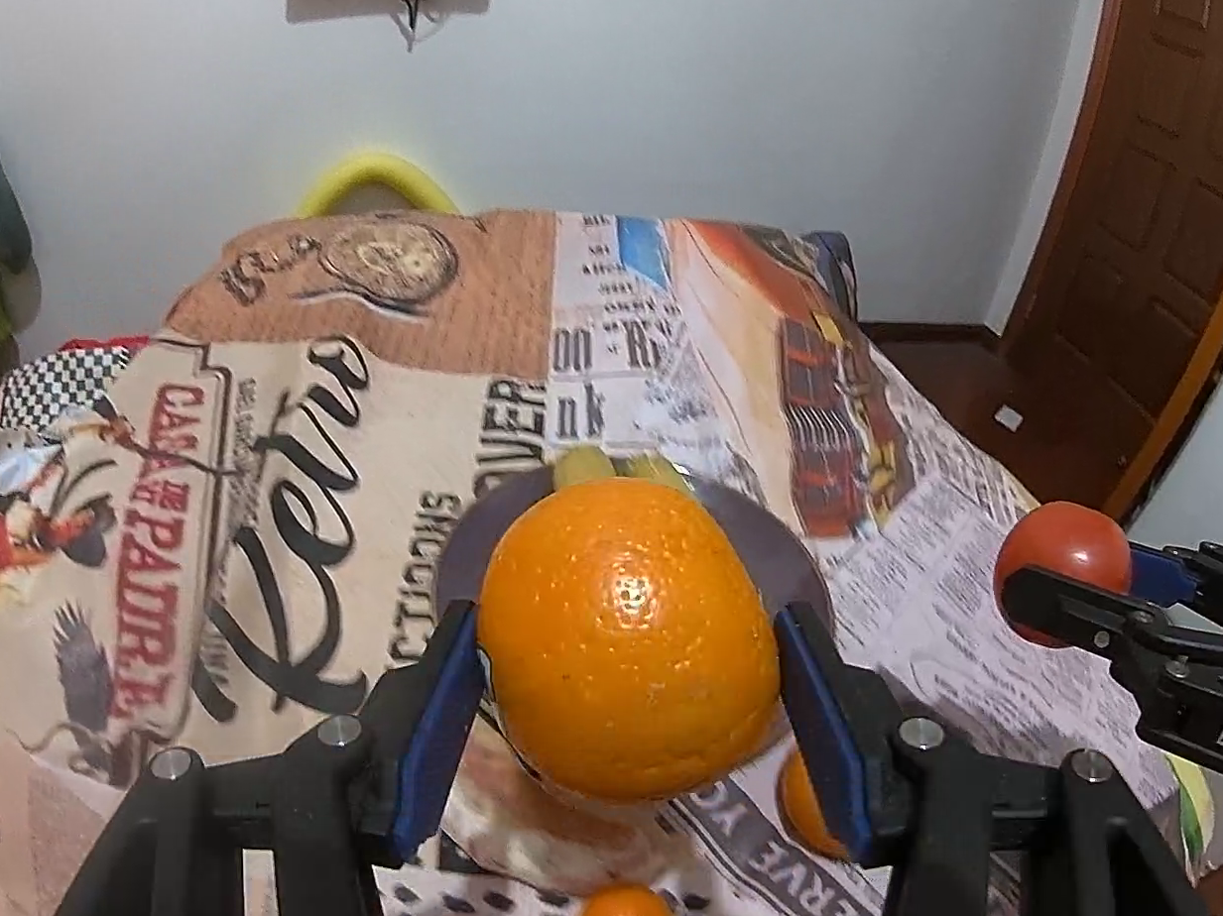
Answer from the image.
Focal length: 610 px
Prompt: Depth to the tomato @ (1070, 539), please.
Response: about 0.151 m

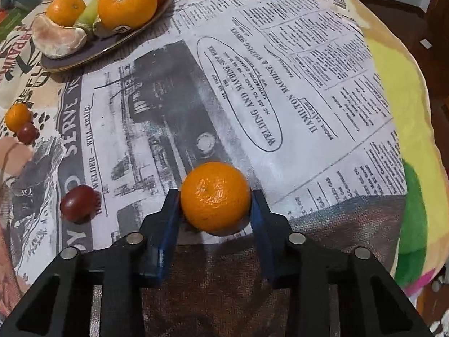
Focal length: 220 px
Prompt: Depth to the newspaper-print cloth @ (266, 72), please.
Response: about 0.162 m

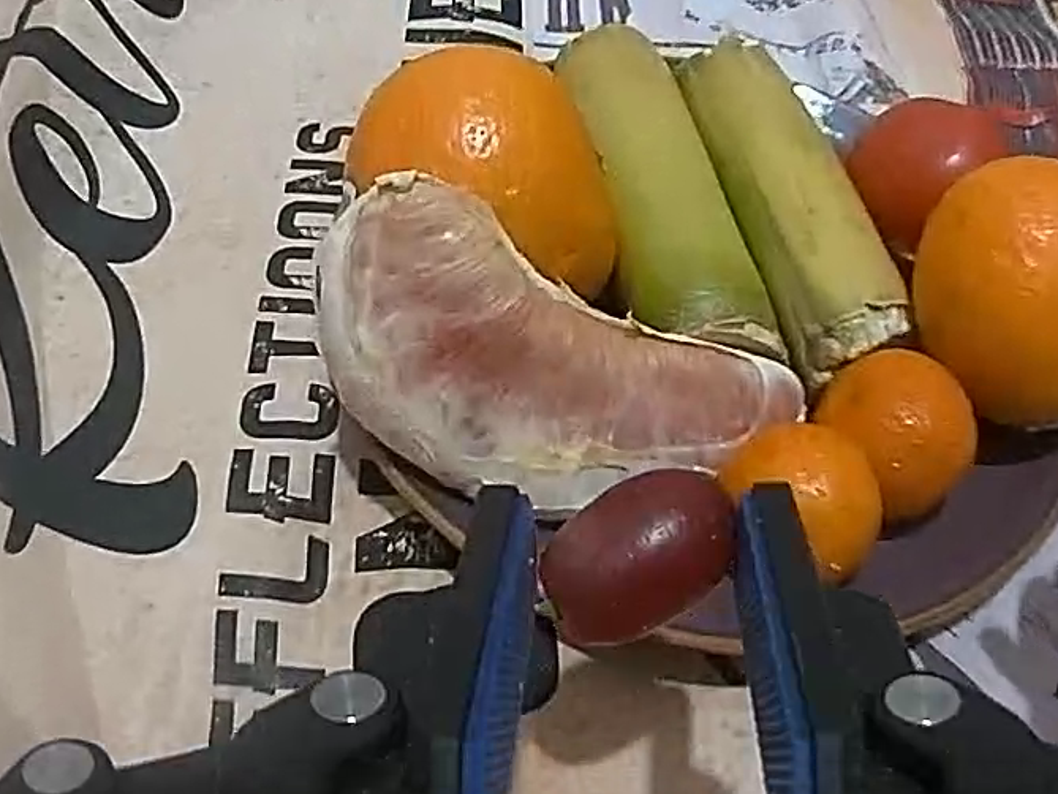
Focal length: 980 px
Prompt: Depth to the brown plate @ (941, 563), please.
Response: about 0.195 m

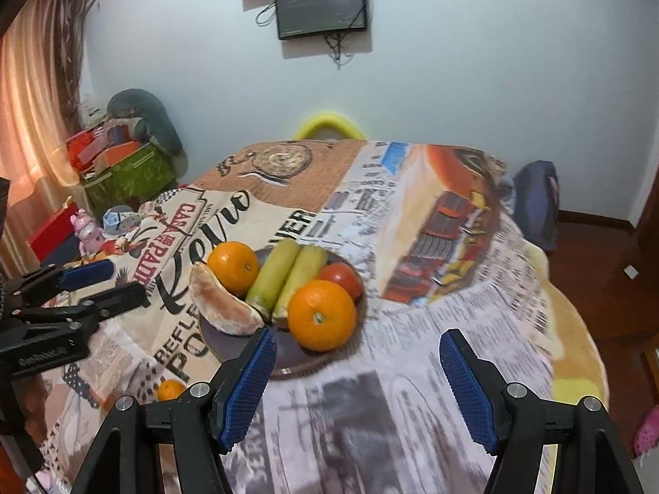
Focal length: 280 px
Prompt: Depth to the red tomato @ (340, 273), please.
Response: about 0.289 m

